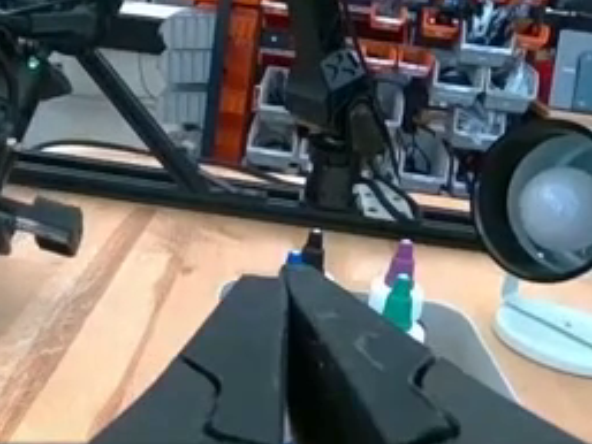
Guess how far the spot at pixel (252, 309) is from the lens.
9 centimeters
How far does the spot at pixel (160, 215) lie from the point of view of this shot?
75 centimeters
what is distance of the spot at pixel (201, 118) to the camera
279 centimeters
